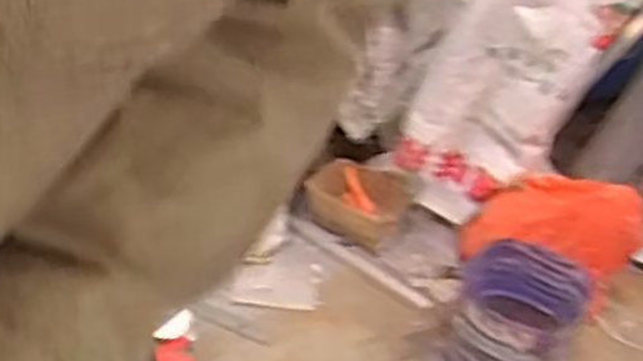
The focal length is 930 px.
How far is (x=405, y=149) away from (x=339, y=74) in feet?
4.13

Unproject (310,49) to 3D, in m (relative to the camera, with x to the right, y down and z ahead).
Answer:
(-0.004, -0.052, 0.371)

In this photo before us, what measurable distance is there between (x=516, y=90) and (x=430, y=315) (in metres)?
0.41

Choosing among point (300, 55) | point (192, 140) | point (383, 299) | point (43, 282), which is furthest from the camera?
point (383, 299)

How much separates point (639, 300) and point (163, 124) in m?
1.45

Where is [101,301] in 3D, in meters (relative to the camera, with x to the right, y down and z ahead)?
(-0.074, 0.041, 0.315)

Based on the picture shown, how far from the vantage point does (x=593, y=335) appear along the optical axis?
153.5 centimetres

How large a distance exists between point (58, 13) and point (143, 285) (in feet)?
0.44

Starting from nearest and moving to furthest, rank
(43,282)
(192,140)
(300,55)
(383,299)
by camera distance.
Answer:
(43,282), (192,140), (300,55), (383,299)

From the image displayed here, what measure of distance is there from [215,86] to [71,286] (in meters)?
0.09

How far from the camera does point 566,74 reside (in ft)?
5.01

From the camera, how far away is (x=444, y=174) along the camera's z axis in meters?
1.72

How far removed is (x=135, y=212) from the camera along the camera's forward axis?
0.33m

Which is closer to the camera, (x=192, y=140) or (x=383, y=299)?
(x=192, y=140)

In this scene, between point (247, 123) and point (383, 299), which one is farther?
point (383, 299)

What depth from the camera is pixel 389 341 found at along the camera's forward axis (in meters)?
1.57

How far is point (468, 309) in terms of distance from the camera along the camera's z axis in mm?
1406

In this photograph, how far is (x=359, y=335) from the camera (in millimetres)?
1582

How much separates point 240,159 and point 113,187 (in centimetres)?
5.1

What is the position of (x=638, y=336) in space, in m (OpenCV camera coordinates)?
(0.539, 0.266, 1.594)

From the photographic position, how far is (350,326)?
62.78 inches

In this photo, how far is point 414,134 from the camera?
5.239 ft
